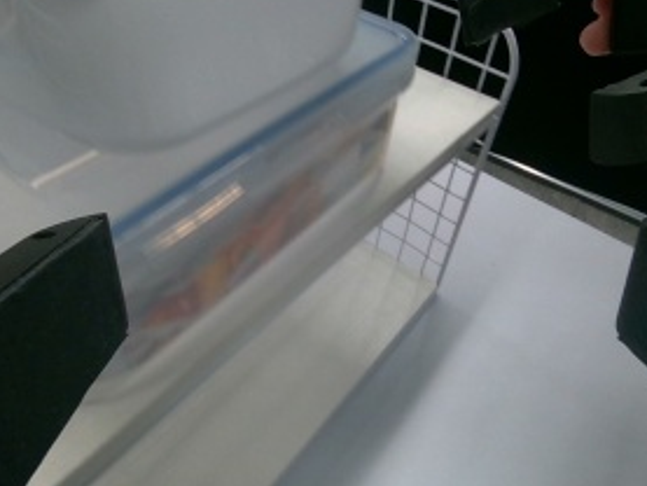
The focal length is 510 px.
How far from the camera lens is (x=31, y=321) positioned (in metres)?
0.063

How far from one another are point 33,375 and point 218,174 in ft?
0.324

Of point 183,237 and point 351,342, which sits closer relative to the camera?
point 183,237

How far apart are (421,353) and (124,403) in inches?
11.61

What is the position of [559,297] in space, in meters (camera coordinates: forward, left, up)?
(0.466, -0.220, -0.051)

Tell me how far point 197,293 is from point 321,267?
6.2 cm

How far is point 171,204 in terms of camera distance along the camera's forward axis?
5.67 inches

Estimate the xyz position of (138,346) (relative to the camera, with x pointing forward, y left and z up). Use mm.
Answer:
(162, 59, -33)

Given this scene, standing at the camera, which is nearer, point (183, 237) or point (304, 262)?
point (183, 237)

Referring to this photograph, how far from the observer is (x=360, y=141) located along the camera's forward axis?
0.734 ft

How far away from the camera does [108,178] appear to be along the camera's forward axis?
0.145 metres

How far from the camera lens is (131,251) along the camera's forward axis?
0.137 m

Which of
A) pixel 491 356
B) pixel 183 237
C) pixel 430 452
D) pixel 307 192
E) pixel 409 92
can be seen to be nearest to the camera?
pixel 183 237

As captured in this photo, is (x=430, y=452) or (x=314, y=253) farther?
(x=430, y=452)

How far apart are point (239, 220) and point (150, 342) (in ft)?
0.162

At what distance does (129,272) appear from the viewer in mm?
140

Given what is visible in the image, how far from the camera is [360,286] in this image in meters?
0.442

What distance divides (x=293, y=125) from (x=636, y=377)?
39.1cm

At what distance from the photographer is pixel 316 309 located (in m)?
0.421

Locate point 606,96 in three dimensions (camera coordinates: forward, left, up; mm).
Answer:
(125, -71, 37)

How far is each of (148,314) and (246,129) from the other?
6.7 cm

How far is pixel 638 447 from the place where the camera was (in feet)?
1.223

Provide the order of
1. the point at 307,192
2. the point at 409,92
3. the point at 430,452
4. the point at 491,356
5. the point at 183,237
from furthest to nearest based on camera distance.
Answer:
the point at 491,356, the point at 430,452, the point at 409,92, the point at 307,192, the point at 183,237
